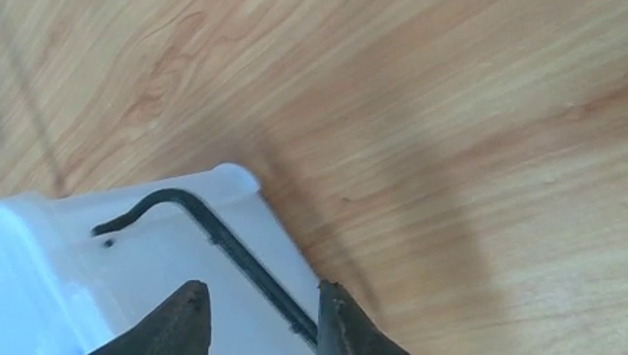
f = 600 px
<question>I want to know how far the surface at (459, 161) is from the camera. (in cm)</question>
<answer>23.1 cm.</answer>
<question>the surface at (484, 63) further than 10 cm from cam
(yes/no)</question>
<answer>Yes.</answer>
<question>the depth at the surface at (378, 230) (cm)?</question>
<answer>26.0 cm.</answer>
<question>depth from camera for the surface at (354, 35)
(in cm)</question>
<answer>25.0 cm.</answer>
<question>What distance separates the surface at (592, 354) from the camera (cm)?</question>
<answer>21.2 cm.</answer>
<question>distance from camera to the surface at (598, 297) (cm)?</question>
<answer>20.8 cm.</answer>
